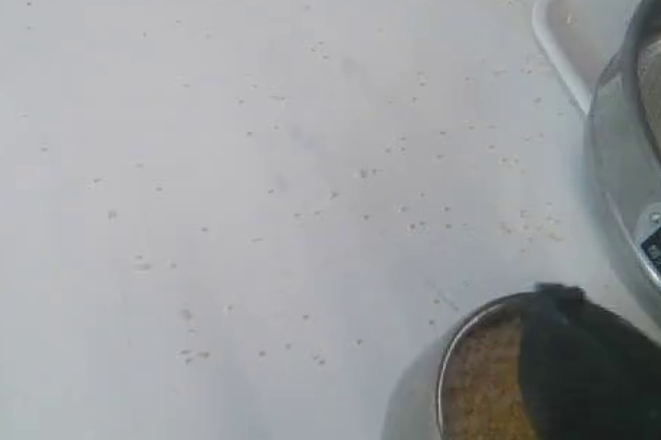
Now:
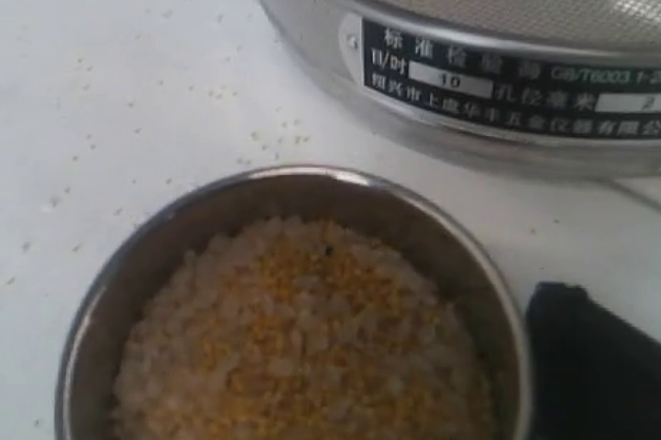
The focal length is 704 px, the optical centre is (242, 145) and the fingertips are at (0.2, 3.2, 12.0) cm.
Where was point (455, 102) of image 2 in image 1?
out of view
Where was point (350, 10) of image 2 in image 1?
out of view
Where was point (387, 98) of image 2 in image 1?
[652, 265]
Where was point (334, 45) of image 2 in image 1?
[638, 207]
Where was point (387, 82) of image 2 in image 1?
[660, 257]
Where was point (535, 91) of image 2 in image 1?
out of view
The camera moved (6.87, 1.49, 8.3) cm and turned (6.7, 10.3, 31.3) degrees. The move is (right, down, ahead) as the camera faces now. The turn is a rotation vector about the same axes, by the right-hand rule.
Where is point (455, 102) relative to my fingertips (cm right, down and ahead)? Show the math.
In image 1: out of view, so can't triangulate
Depth ≈ 17.3 cm
Right of the camera = (x - centre x) * depth / focal length = (455 - 242) * 17.3 / 704 = 5.2 cm
Down from the camera = (y - centre y) * depth / focal length = (102 - 145) * 17.3 / 704 = -1.1 cm
From the fingertips = (right, down, depth) - fingertips = (5.2, -1.1, 17.3) - (0.2, 3.2, 12.0) = (5.0, -4.3, 5.3) cm
Would the fingertips close on that exact spot? no
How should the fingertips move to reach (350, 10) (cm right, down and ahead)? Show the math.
In image 1: out of view, so can't triangulate
Depth ≈ 16.8 cm
Right of the camera = (x - centre x) * depth / focal length = (350 - 242) * 16.8 / 704 = 2.6 cm
Down from the camera = (y - centre y) * depth / focal length = (10 - 145) * 16.8 / 704 = -3.2 cm
From the fingertips = (right, down, depth) - fingertips = (2.6, -3.2, 16.8) - (0.2, 3.2, 12.0) = (2.4, -6.4, 4.8) cm
Would the fingertips close on that exact spot? no
